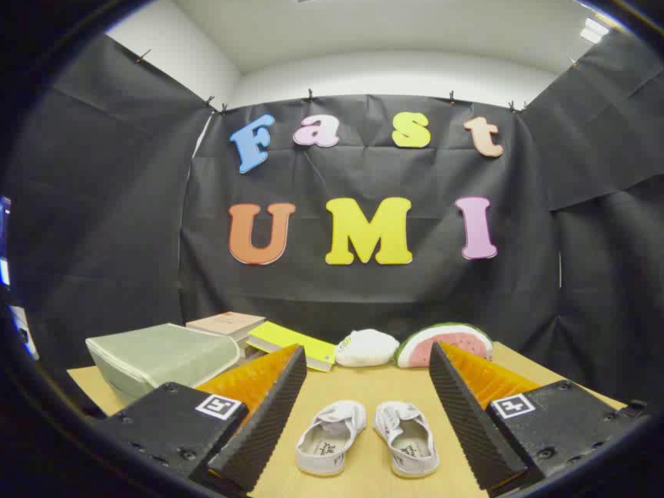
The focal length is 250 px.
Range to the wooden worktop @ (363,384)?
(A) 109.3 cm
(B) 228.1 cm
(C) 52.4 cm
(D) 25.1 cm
C

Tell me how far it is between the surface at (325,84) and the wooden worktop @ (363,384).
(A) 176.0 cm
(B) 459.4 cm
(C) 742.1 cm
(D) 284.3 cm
A

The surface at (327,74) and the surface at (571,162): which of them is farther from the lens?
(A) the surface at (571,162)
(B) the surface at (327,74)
B

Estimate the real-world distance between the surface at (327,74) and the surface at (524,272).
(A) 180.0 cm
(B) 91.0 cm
A

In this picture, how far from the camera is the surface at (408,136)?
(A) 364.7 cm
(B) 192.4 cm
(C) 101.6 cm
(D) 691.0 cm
C

